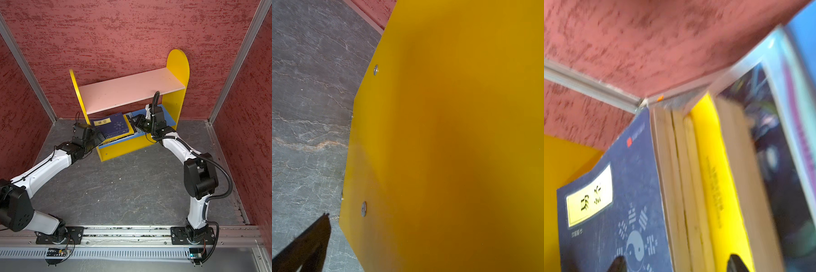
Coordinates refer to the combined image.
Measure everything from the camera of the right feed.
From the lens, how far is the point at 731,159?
169 millimetres

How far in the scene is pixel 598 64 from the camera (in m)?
0.590

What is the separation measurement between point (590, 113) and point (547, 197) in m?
0.458

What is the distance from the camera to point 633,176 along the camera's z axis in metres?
0.187

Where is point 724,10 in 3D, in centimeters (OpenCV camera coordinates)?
(6.3, -16.7, 35.3)

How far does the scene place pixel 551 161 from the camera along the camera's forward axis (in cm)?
30.9

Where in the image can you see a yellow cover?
(717,189)

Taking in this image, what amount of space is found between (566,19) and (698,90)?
28.0 centimetres

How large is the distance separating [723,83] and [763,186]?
9.7 cm

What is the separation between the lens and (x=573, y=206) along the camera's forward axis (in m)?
0.262

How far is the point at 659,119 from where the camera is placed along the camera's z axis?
0.183 metres

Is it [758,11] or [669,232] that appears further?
[758,11]

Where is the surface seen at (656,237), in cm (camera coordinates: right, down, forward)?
(-1.5, 5.8, 15.8)

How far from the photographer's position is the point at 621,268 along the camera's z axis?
0.278 feet

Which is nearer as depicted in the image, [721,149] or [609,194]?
[721,149]

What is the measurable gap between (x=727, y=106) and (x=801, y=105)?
51mm

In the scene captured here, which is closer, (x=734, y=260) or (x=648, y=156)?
(x=734, y=260)

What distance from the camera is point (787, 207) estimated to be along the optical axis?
161 millimetres
